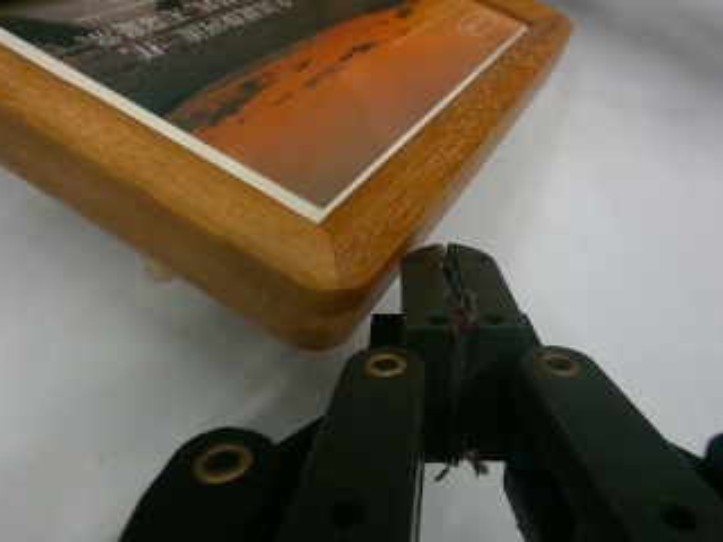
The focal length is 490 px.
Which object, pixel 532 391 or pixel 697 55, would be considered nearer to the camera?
pixel 532 391

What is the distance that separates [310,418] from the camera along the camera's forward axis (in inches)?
4.97

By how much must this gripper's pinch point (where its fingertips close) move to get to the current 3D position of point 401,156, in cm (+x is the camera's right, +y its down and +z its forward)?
(-0.8, -3.0, 1.1)

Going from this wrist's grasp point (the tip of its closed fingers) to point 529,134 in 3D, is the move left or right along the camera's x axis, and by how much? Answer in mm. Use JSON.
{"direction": "right", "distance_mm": 45}

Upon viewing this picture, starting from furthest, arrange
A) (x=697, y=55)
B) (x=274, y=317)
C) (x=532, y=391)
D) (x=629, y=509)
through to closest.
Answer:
1. (x=697, y=55)
2. (x=274, y=317)
3. (x=532, y=391)
4. (x=629, y=509)

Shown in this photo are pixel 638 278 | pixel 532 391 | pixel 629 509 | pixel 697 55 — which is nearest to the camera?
pixel 629 509

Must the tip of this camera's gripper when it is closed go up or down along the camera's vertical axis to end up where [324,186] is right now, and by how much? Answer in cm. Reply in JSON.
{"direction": "up", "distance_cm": 2.1}

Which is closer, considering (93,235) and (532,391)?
(532,391)

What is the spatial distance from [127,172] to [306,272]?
1.57 inches

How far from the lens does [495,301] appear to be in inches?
3.24

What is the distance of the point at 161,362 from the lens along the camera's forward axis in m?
0.131

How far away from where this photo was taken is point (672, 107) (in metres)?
0.192

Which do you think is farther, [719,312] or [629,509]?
[719,312]

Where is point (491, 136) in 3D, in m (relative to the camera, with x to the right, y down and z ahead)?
(0.037, -0.038, 0.136)

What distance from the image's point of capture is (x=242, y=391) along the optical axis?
129 mm

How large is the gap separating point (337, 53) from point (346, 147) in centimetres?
4.2

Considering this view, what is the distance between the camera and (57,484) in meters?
0.117

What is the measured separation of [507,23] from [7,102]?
15.2cm

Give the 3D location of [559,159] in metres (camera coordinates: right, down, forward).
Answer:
(0.072, -0.041, 0.174)

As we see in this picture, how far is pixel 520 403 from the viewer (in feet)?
0.232

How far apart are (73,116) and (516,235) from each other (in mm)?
123

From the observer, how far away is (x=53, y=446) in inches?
4.75

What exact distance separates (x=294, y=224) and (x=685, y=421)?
0.393 feet

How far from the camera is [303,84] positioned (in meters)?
0.132

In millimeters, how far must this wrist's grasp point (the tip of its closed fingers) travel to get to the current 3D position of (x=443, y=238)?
47

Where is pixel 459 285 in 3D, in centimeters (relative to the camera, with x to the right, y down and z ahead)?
(1.8, 0.3, 8.9)

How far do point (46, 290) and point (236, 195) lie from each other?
76mm
